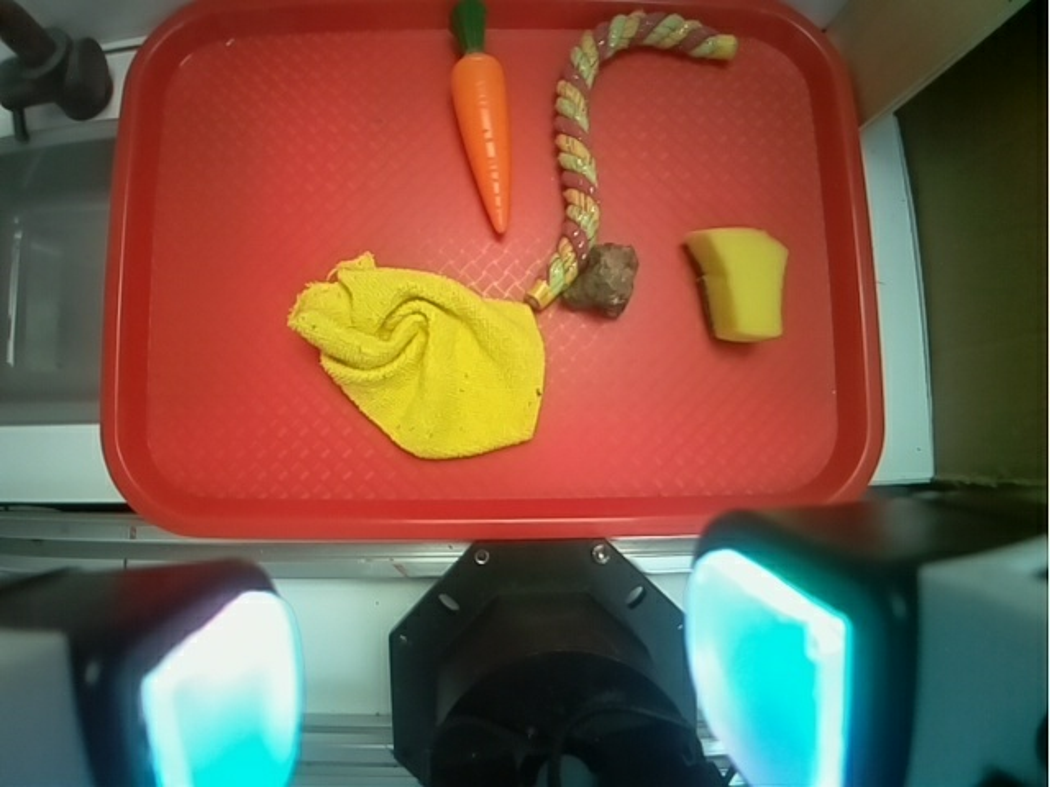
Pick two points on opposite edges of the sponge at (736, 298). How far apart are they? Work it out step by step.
Real span: about 5.6 cm
Edges: (736, 228), (736, 341)
Span in pixels = 341 - 228 = 113 px
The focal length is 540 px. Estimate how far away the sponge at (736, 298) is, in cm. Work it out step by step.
Depth = focal length * real span / span in pixels = 540 * 5.6 / 113 = 26.8 cm
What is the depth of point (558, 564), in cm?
26.4
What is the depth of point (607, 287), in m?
0.26
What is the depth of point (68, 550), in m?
0.27
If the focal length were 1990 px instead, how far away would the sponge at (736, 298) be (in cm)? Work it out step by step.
Depth = focal length * real span / span in pixels = 1990 * 5.6 / 113 = 98.6 cm
